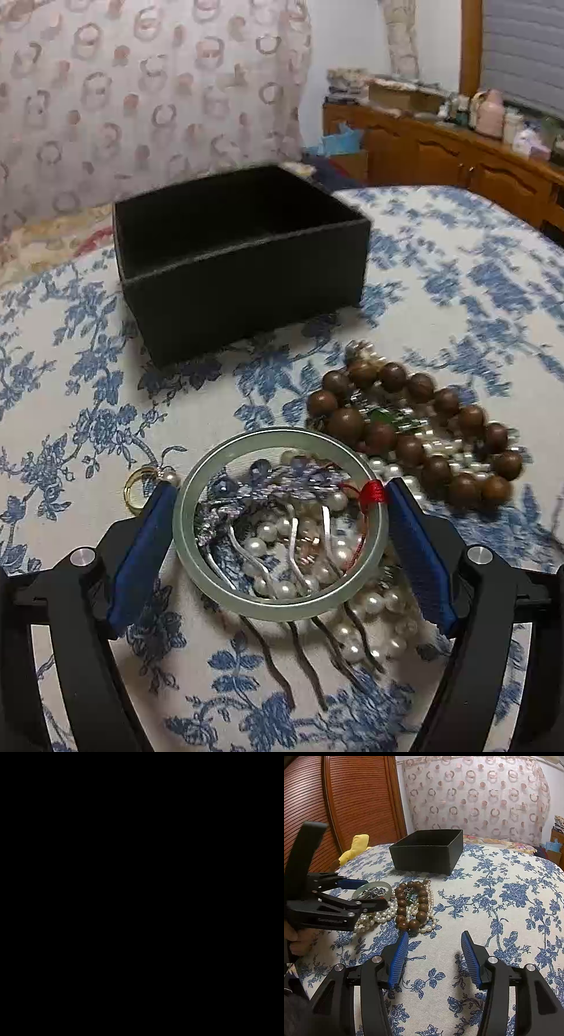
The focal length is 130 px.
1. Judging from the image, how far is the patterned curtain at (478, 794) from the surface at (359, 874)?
roughly 204.9 cm
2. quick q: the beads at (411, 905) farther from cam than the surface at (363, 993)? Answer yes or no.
yes
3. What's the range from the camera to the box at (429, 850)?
It's about 22.5 cm away.
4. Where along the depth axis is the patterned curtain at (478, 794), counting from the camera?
Somewhere near 141.9 cm.
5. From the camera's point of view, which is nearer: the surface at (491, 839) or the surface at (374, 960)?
The surface at (374, 960) is in front.
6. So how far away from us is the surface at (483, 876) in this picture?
The surface at (483, 876) sits about 22.4 cm away.
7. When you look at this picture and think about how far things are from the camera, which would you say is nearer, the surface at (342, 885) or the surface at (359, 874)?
The surface at (342, 885) is closest.
